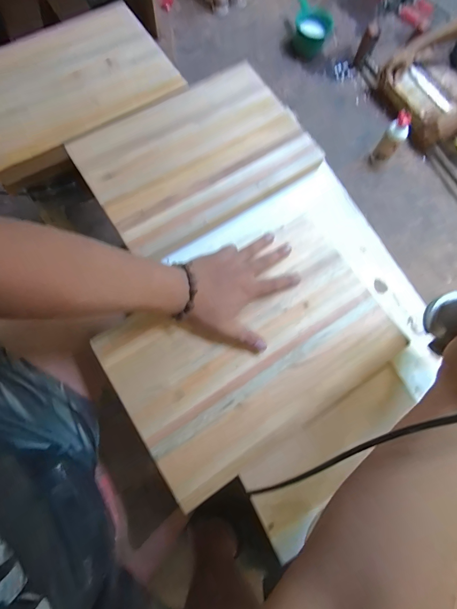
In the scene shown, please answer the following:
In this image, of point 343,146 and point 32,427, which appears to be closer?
point 32,427

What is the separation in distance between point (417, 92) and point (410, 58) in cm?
13.3

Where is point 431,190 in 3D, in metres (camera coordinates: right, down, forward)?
(0.793, -0.445, 1.207)

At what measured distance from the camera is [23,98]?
22.63 inches

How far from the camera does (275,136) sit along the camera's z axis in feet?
1.813

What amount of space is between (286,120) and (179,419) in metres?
0.539

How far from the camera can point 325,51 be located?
138.1cm

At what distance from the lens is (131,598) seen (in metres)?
0.412

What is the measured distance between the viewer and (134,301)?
1.119ft

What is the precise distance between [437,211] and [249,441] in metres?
1.227

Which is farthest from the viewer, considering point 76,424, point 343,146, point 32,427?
point 343,146

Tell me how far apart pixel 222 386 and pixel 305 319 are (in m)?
0.152

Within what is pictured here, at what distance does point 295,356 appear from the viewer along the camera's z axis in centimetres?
43.0

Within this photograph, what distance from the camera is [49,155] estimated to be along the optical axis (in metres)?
0.550

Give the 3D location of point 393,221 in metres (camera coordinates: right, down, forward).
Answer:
(0.611, -0.307, 1.145)

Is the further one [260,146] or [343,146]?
[343,146]

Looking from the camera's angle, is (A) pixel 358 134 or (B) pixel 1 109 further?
(A) pixel 358 134

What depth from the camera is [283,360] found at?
16.84 inches

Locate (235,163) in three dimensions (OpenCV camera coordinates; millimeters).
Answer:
(13, -245, 535)

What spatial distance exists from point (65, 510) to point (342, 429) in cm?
36.9

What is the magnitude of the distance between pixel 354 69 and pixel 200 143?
4.146 ft

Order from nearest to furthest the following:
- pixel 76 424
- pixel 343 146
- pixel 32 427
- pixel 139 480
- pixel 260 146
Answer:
pixel 32 427, pixel 76 424, pixel 260 146, pixel 139 480, pixel 343 146

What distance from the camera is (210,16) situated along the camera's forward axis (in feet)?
4.538
